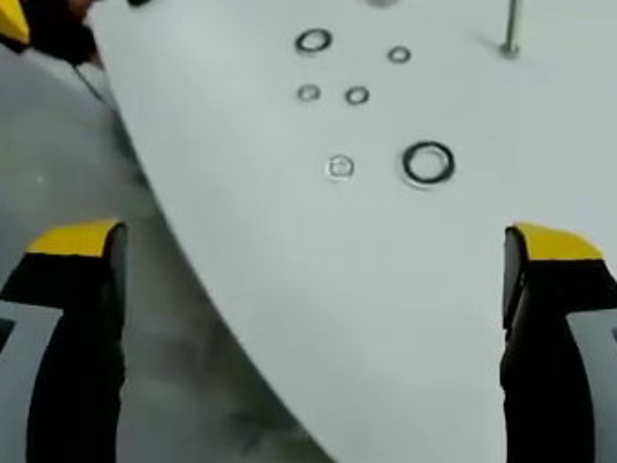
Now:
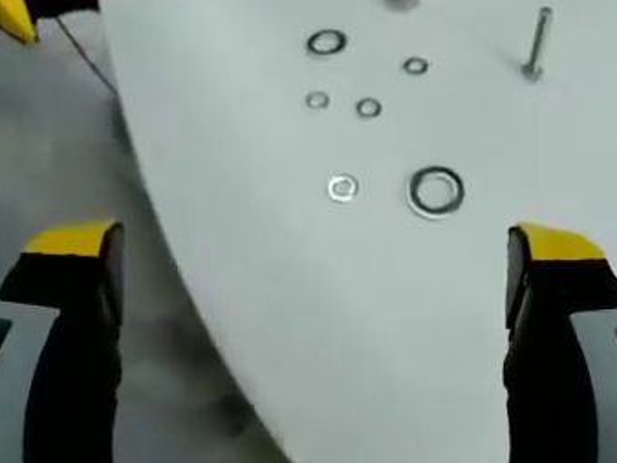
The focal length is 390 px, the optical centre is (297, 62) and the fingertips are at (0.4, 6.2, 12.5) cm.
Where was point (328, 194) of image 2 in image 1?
[325, 175]
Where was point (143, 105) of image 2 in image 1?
[141, 113]
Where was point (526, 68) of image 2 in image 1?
[503, 48]
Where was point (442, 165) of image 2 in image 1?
[431, 140]
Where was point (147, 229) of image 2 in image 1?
[153, 228]
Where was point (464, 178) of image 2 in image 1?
[452, 150]
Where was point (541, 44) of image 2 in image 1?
[515, 24]
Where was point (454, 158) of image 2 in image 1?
[442, 133]
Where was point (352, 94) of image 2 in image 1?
[341, 84]
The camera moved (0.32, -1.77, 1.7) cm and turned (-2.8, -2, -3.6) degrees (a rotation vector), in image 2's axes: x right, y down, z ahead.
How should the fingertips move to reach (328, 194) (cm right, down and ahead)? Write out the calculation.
In image 1: (325, 175)
Lens distortion: small
With the camera's turn undone = (325, 175) rotated by (2.8, 2, 3.6) degrees = (332, 157)
Disparity in y = 157 - 194 = -37 px
Pixels from centre = 157 - 62 = 95 px
Depth = (focal length * move down - pixels from centre * move ahead) / disparity = (390 * (-1.77) - 95 * 1.7) / (-37) = (-690.3 - 161.5) / (-37) = -851.8 / (-37) = 23.0 cm
Right of the camera: about 1.9 cm
Down from the camera: about 8.2 cm
Offset = (right, down, depth) - fingertips = (1.9, 8.2, 23.0) - (0.4, 6.2, 12.5) = (1.5, 2.0, 10.5) cm
If I closed now, would that point be between the fingertips? no
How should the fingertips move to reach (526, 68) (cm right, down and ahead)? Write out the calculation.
In image 1: (503, 48)
Lens distortion: large, but it has little effect on this depth
With the camera's turn undone = (503, 48) rotated by (2.8, 2, 3.6) degrees = (522, 42)
Disparity in y = 42 - 68 = -26 px
Pixels from centre = 42 - 62 = -20 px
Depth = (focal length * move down - pixels from centre * move ahead) / disparity = (390 * (-1.77) - (-20) * 1.7) / (-26) = (-690.3 - (-34)) / (-26) = -656.3 / (-26) = 25.2 cm
Right of the camera: about 16.9 cm
Down from the camera: about 0.5 cm
Offset = (right, down, depth) - fingertips = (16.9, 0.5, 25.2) - (0.4, 6.2, 12.5) = (16.5, -5.7, 12.7) cm
If I closed now, would that point be between the fingertips? no
